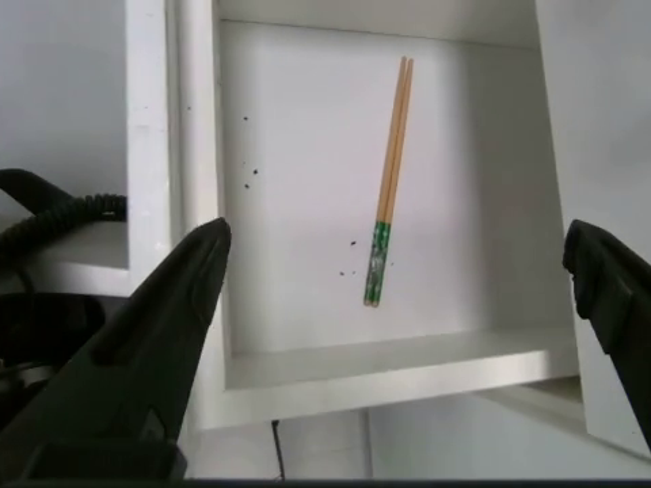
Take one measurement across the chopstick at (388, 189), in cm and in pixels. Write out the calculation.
True size ~ 22.8 cm
Opposite edges: (370, 306), (409, 59)
Apparent size = sqrt((409 - 370)**2 + (306 - 59)**2) = 250 px
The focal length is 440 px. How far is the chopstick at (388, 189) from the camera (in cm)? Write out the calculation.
Depth = focal length * true size / apparent size = 440 * 22.8 / 250 = 40.1 cm
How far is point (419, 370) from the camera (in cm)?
24.7
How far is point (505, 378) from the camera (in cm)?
25.5
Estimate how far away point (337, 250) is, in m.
0.374
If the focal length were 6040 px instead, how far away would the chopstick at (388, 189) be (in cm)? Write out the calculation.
Depth = focal length * true size / apparent size = 6040 * 22.8 / 250 = 550.8 cm
